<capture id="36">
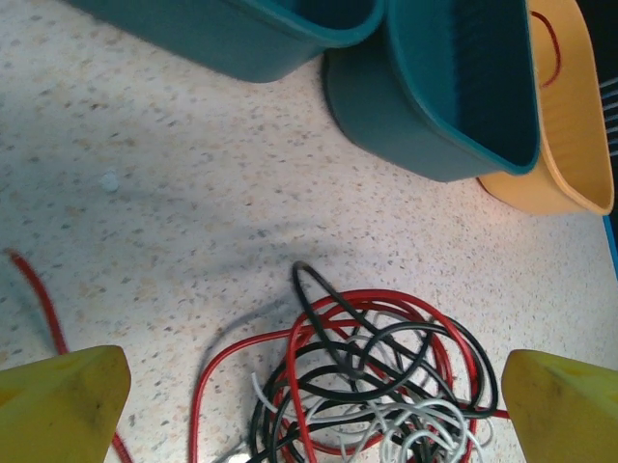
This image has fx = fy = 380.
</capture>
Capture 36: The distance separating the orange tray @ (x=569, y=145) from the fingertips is 43.1 cm.
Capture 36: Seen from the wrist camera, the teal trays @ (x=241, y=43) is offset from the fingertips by 3.1 cm left.
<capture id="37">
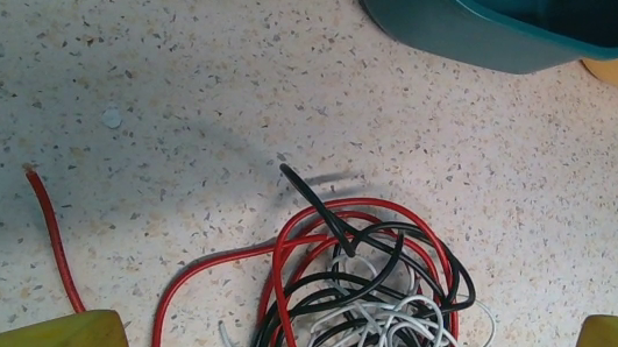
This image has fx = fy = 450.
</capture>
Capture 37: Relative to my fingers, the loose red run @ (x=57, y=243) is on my left.
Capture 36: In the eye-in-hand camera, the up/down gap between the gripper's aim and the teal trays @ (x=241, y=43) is 7.2 cm up.
